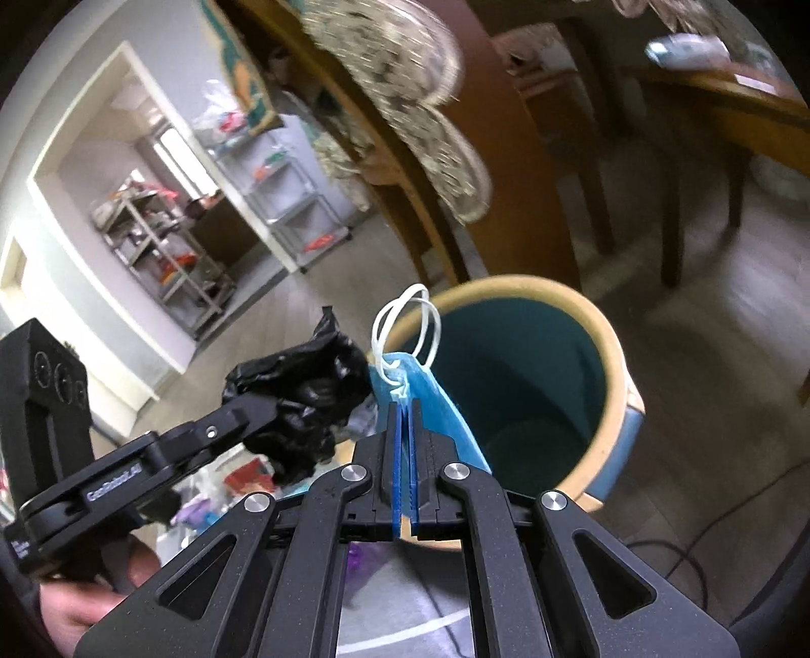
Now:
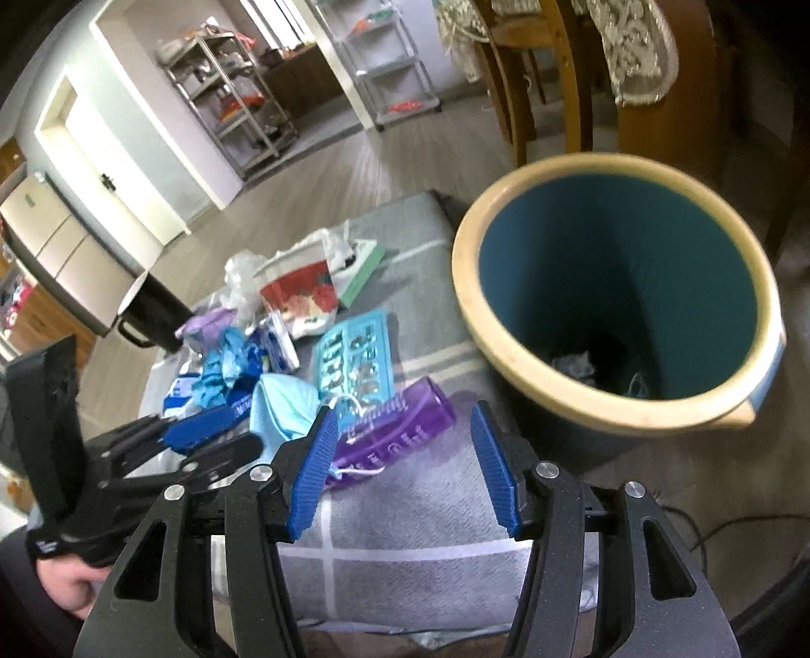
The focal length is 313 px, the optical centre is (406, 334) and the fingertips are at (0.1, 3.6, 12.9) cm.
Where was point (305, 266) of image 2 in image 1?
[247, 463]
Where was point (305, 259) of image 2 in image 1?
[244, 458]
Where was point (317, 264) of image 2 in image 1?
[254, 461]
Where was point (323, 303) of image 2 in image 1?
[267, 486]
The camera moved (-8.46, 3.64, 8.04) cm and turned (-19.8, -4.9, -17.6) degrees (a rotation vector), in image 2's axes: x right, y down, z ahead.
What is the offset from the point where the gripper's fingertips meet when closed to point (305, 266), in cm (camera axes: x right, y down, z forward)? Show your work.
Same point in image 1: (247, 463)
Lens distortion: too large to triangulate
Depth ≈ 24.6 cm
Right of the camera ≈ -8.4 cm
Down from the camera ≈ -5.6 cm
From the fingertips = (right, down, depth) − fingertips = (-8.4, -5.6, 24.6) − (0.1, 3.6, 12.9) = (-8.5, -9.2, 11.7) cm
Between the fingers? no
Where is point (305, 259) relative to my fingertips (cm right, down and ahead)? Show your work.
Same point in image 1: (244, 458)
Lens distortion: too large to triangulate
Depth ≈ 24.4 cm
Right of the camera ≈ -8.4 cm
Down from the camera ≈ -6.2 cm
From the fingertips = (right, down, depth) − fingertips = (-8.4, -6.2, 24.4) − (0.1, 3.6, 12.9) = (-8.5, -9.8, 11.5) cm
Between the fingers? no
